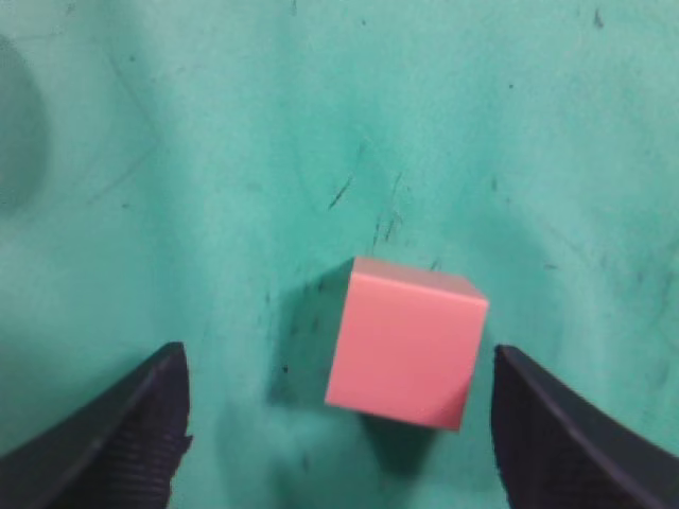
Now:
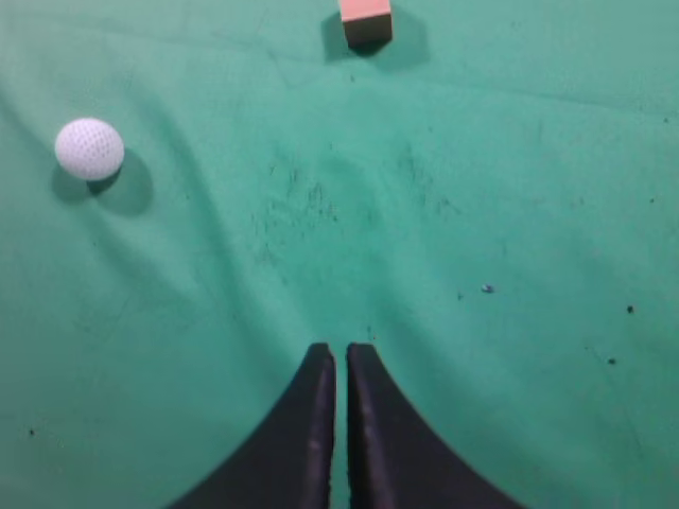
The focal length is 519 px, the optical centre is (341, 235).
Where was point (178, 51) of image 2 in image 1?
out of view
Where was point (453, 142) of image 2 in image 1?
out of view
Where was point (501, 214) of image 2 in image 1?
out of view
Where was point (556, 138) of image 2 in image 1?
out of view
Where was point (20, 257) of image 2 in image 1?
out of view
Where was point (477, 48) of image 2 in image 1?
out of view
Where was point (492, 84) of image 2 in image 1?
out of view
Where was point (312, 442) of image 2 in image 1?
on the gripper
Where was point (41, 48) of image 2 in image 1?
out of view
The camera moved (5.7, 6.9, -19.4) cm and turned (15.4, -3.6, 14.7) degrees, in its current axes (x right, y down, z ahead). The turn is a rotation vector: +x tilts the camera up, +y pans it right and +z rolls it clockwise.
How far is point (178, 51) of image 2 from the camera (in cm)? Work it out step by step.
Same point in image 1: out of view, so can't triangulate
Depth ≈ 37.2 cm
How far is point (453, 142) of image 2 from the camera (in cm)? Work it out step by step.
Same point in image 1: out of view, so can't triangulate
Depth ≈ 33.0 cm
